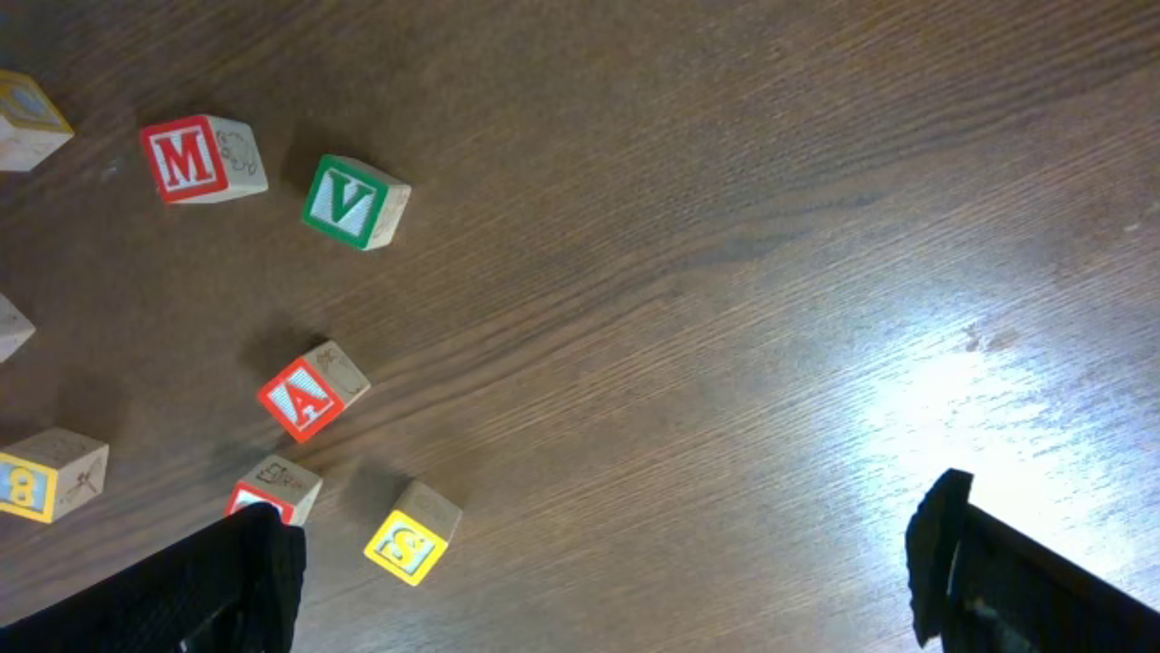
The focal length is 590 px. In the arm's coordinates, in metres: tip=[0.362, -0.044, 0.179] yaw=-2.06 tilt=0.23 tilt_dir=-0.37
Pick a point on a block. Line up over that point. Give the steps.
Block: pixel (55, 463)
Where the gripper would land: (587, 318)
Gap right in the image ~ -0.253 m
Gap up in the image ~ -0.068 m
Image right, in the arm's axes = (cos(yaw), sin(yaw)) = (cos(-2.06), sin(-2.06)) = (-0.470, -0.883)
Image up, in the arm's axes = (-sin(yaw), cos(yaw)) = (0.883, -0.470)
Move = gap right * image right + gap up * image up = -0.253 * (-0.470, -0.883) + (-0.068) * (0.883, -0.470) = (0.059, 0.255) m
Goal = tip + move = (0.362, -0.044) + (0.059, 0.255) = (0.421, 0.211) m
Length of the move = sqrt(0.059**2 + 0.255**2) = 0.262 m
Lined up already (within 0.02 m)? 0.262 >= 0.02, so no
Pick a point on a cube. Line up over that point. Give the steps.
Cube: pixel (203, 146)
Where the gripper would land: (587, 318)
Gap right in the image ~ -0.156 m
Gap up in the image ~ 0.077 m
Image right, in the arm's axes = (cos(yaw), sin(yaw)) = (cos(-2.06), sin(-2.06)) = (-0.470, -0.883)
Image up, in the arm's axes = (-sin(yaw), cos(yaw)) = (0.883, -0.470)
Move = gap right * image right + gap up * image up = -0.156 * (-0.470, -0.883) + 0.077 * (0.883, -0.470) = (0.141, 0.102) m
Goal = tip + move = (0.362, -0.044) + (0.141, 0.102) = (0.503, 0.058) m
Length of the move = sqrt(0.141**2 + 0.102**2) = 0.174 m
Lined up already (within 0.02 m)? 0.174 >= 0.02, so no
